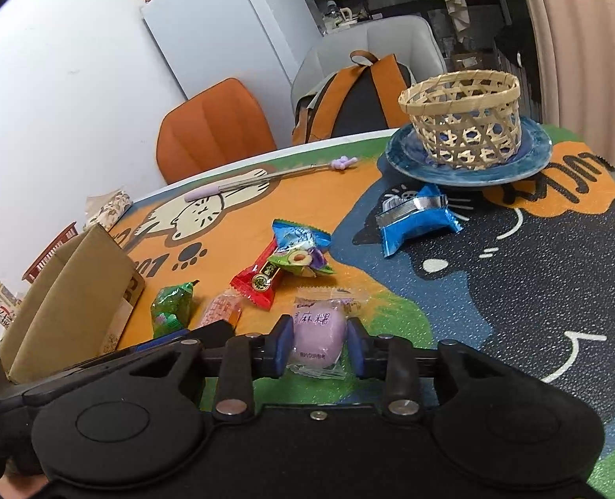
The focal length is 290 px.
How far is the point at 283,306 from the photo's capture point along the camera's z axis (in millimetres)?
214

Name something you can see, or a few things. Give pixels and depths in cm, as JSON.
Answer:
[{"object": "purple mochi", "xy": [317, 334], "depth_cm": 12.8}, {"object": "table", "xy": [507, 287], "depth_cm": 14.8}]

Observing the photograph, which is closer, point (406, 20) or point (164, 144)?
point (406, 20)

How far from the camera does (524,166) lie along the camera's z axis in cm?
17.2

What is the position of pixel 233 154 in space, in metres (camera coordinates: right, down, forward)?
(-0.288, -0.366, 1.073)

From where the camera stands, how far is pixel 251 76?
3.133 ft

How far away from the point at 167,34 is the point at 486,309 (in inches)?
53.62

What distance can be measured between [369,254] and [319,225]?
0.069 meters

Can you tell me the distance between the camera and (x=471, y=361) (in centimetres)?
7.5

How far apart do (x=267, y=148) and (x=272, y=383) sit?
0.952 m

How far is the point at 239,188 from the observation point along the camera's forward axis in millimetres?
419

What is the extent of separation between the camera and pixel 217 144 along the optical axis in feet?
3.486

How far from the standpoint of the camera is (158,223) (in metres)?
0.472

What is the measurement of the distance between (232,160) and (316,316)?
1072 millimetres

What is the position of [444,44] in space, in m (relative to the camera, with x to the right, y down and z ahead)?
(1.311, -2.006, 2.114)

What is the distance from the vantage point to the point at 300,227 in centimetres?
22.5

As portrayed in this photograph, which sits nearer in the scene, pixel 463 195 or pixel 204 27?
pixel 463 195
